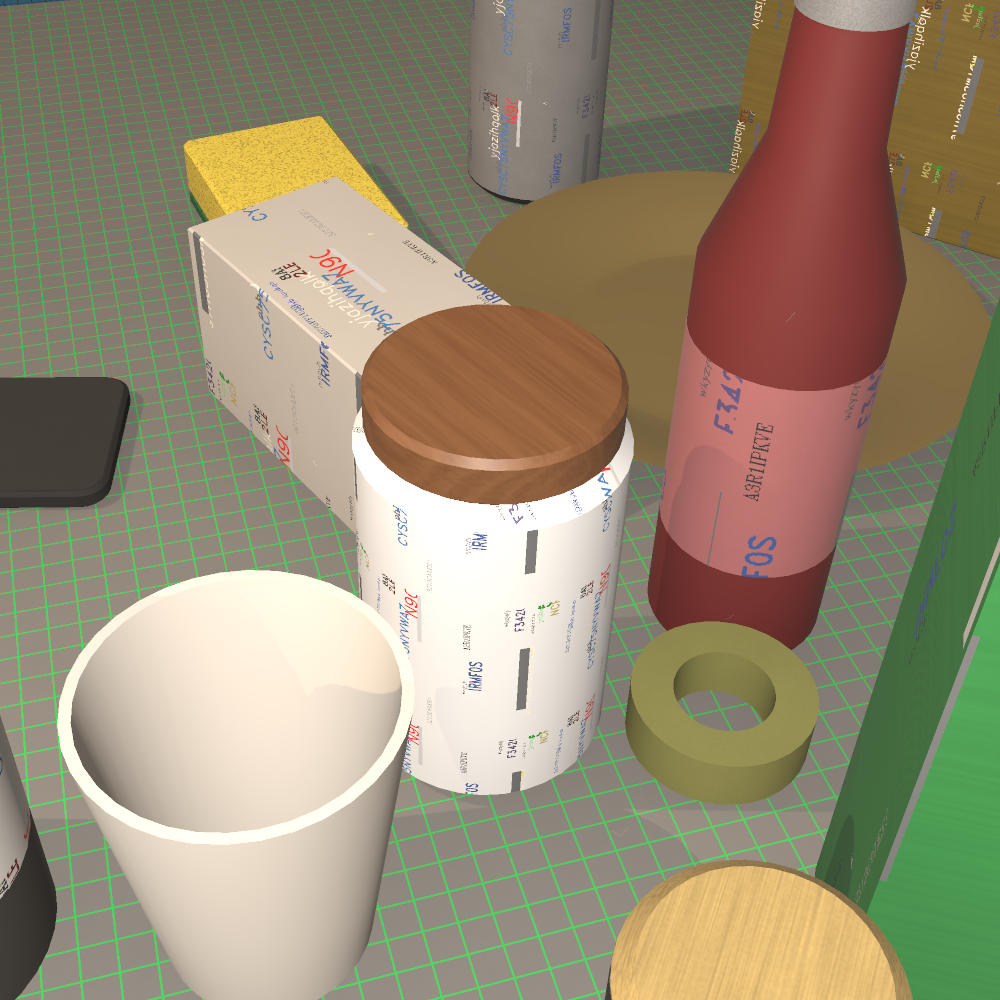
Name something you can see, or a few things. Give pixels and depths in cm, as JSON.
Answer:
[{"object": "cup", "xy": [246, 751], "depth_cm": 39.8}]

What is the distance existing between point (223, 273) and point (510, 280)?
0.147m

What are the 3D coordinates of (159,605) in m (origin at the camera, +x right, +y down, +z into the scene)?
(-0.086, 0.027, 0.358)

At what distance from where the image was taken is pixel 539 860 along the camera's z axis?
418mm

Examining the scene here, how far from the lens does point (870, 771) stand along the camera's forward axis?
1.113 feet

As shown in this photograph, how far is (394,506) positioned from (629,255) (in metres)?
0.324

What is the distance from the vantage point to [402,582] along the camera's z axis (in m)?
0.377

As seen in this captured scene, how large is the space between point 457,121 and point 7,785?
1.623ft

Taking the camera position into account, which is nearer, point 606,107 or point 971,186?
point 971,186

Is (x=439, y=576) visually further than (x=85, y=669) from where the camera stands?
Yes

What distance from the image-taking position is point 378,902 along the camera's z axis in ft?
1.333

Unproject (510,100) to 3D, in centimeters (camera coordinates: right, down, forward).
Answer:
(0.5, -18.4, 65.4)

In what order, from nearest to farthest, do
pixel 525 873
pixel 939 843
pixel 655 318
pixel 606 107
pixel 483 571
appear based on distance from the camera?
pixel 939 843
pixel 483 571
pixel 525 873
pixel 655 318
pixel 606 107

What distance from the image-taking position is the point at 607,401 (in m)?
0.363

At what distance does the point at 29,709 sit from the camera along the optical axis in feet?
1.488

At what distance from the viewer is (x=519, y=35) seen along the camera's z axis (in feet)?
2.074

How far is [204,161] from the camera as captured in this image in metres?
0.650

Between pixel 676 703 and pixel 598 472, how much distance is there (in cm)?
10.9
